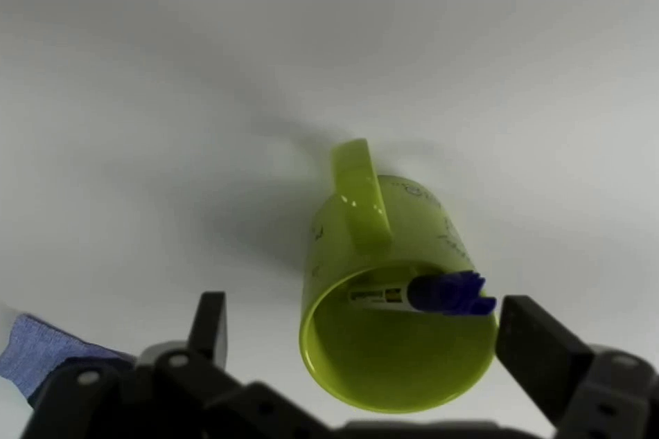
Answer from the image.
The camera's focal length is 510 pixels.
How should the handle at (358, 192) be displaced, using the camera's left/right, up/down and forward/back directions, so that it sits where the mug at (395, 361) is? In millimeters, please. right 30 millimetres / down 83 millimetres / forward 60 millimetres
which direction does the blue cap at (444, 293) have to move sideways to be centered in the pic? left
If the robot picked up the blue cap at (444, 293), which way would it have to carry it in the image to reach the handle, down or up? up
Is the blue cap at (444, 293) broader than 30 millimetres? (Y/N) N
